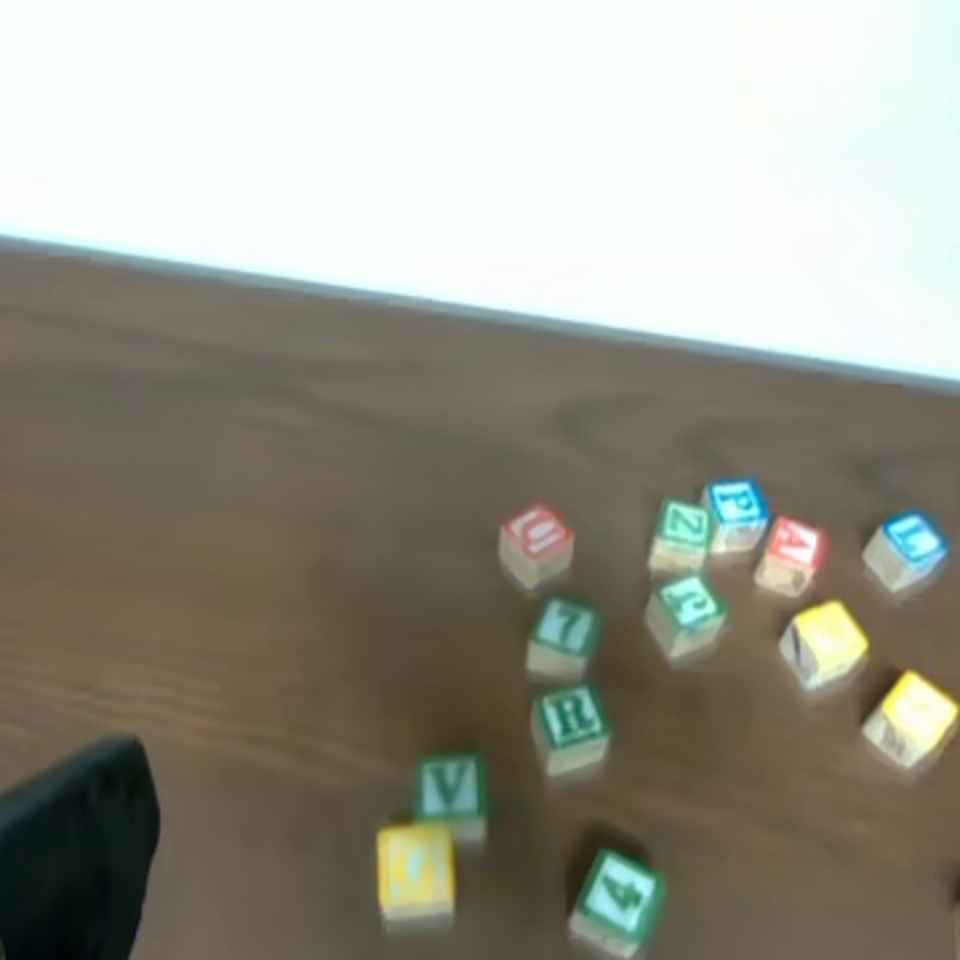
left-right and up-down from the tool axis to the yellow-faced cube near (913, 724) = Right: 171 millimetres and down: 222 millimetres.
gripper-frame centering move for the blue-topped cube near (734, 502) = Right: 97 millimetres and down: 159 millimetres.
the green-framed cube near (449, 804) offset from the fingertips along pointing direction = 207 millimetres.
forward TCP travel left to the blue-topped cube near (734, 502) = 373 millimetres.
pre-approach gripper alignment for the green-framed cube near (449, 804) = Left: 51 millimetres and down: 221 millimetres.
